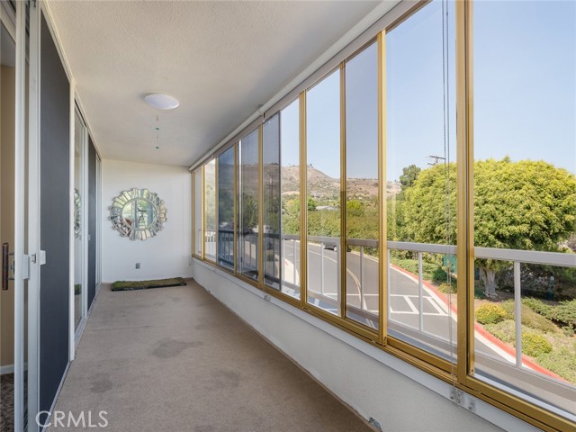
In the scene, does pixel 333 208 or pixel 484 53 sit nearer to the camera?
pixel 484 53

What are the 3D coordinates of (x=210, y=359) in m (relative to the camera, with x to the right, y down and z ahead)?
(-0.72, 1.33, 2.99)

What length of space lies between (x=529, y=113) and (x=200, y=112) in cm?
329

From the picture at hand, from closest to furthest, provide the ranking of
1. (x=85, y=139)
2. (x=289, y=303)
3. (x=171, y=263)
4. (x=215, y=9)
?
(x=215, y=9)
(x=289, y=303)
(x=85, y=139)
(x=171, y=263)

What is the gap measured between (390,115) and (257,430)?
2117 millimetres

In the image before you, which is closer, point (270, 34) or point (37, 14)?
point (37, 14)

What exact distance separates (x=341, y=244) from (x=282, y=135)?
1.48 metres

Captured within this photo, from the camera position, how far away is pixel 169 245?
715 centimetres

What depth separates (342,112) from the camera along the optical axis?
2.34 m

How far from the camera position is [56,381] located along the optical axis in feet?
7.39

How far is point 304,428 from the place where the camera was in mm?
2000

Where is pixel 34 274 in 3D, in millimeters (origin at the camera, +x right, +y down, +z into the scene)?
(-1339, 307, 1701)

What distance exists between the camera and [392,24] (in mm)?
1914

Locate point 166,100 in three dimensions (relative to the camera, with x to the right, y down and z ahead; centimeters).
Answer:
(-122, -116, 323)

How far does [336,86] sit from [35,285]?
2.33m

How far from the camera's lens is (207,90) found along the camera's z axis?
126 inches

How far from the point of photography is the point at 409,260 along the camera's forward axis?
2393 millimetres

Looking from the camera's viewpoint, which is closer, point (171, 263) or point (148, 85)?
point (148, 85)

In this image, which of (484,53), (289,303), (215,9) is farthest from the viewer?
(289,303)

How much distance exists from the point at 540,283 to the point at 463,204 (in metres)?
0.62

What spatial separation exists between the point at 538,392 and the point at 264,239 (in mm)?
2614

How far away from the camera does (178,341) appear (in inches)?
136

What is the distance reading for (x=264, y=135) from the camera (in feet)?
12.1
